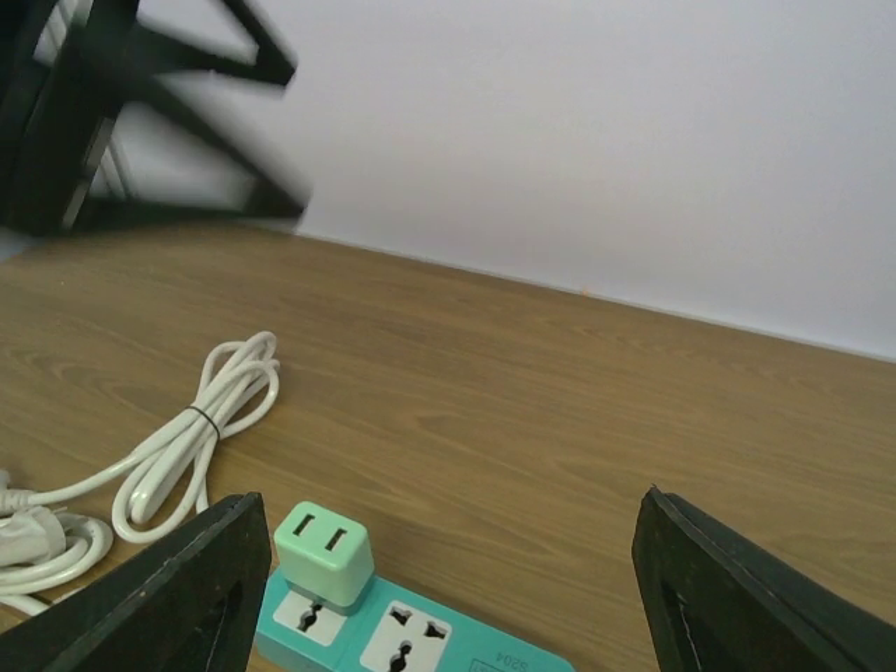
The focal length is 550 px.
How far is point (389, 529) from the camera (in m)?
0.340
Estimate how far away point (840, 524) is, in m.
0.346
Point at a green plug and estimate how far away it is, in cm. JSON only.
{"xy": [322, 545], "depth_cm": 24.9}
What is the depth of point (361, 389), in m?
0.444
